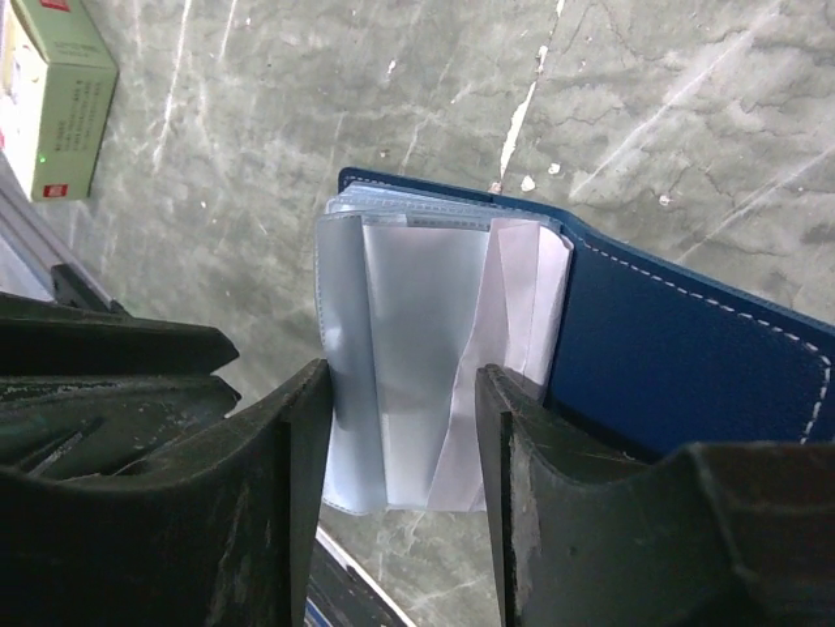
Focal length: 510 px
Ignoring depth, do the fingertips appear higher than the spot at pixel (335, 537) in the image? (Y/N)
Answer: Y
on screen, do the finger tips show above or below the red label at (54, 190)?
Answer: below
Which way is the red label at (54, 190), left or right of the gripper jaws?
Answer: left
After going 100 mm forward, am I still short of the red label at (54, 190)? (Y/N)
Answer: Y
